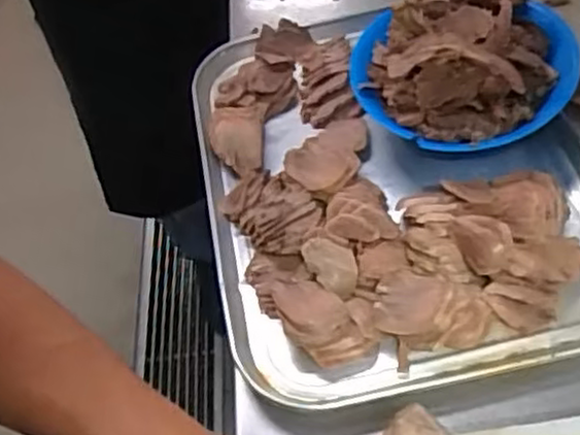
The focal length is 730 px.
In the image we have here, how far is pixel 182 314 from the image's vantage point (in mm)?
1794

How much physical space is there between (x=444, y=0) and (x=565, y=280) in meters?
0.280

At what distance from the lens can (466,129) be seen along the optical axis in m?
0.667

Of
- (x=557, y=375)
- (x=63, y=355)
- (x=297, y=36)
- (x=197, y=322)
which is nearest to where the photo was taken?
(x=63, y=355)

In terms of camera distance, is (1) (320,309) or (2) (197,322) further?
(2) (197,322)

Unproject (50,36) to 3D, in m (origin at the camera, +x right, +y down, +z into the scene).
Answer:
(-0.388, -0.295, 1.192)

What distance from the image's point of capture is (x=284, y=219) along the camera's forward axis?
2.167 feet

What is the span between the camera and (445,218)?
64.6cm

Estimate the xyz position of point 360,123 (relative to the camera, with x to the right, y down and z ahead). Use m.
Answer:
(0.073, -0.098, 0.757)

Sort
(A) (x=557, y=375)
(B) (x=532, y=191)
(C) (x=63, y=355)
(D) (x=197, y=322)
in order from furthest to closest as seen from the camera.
(D) (x=197, y=322) → (B) (x=532, y=191) → (A) (x=557, y=375) → (C) (x=63, y=355)

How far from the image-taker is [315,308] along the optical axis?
60.1 cm

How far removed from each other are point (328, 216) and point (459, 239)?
0.403ft

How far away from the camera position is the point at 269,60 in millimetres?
799

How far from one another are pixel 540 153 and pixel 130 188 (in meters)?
0.857

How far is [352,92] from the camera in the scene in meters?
0.726

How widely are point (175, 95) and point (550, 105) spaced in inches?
27.74

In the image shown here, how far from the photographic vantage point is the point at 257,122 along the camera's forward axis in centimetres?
75.5

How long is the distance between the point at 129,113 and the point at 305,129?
554 millimetres

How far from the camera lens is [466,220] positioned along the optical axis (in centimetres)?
61.7

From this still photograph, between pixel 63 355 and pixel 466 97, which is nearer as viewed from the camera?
pixel 63 355

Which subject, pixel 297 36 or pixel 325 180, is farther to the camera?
pixel 297 36

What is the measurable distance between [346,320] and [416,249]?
0.288 ft

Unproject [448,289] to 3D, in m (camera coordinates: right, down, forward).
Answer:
(0.129, 0.058, 0.594)
